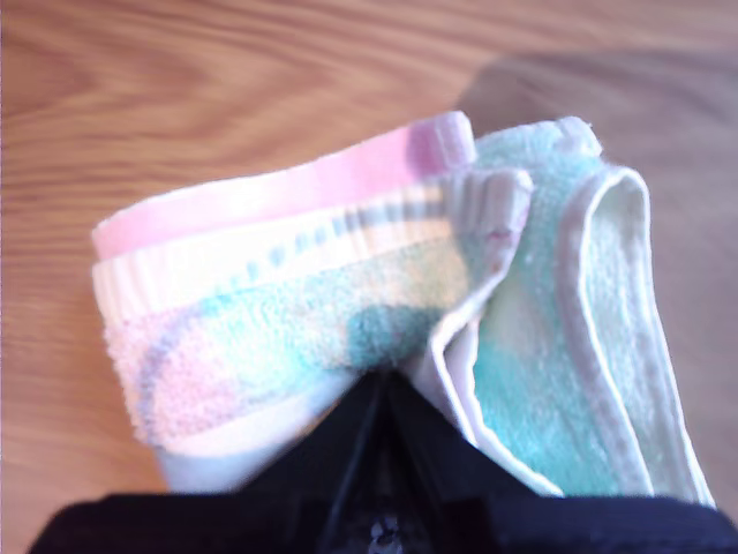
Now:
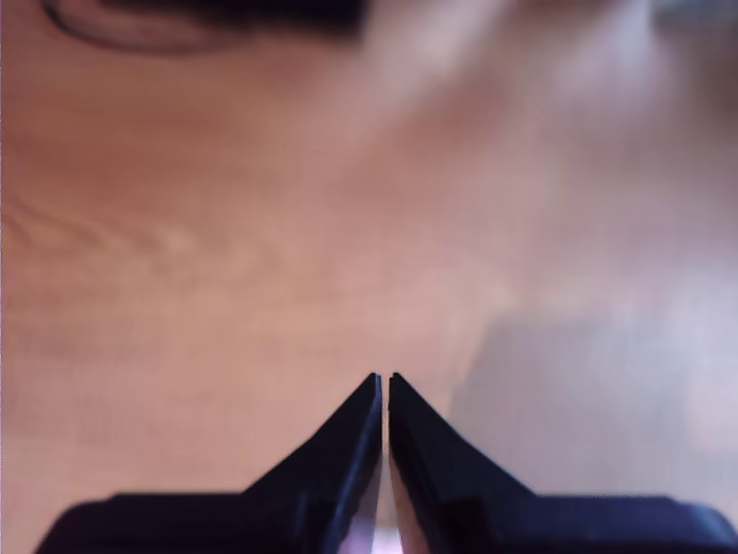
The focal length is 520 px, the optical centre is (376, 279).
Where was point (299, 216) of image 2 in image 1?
out of view
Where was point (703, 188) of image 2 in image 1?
out of view
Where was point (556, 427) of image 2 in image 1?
out of view
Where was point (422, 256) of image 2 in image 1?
out of view
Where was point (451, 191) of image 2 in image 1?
out of view
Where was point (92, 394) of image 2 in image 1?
[29, 339]
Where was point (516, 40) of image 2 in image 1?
out of view
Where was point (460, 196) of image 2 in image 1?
out of view
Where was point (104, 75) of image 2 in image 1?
out of view
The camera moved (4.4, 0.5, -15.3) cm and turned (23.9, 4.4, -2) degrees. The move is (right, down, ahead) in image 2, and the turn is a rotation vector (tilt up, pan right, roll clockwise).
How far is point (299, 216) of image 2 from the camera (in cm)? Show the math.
Same point in image 1: out of view, so can't triangulate
Depth ≈ 29.1 cm
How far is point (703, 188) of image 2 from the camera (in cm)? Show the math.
Same point in image 1: out of view, so can't triangulate
Depth ≈ 29.0 cm
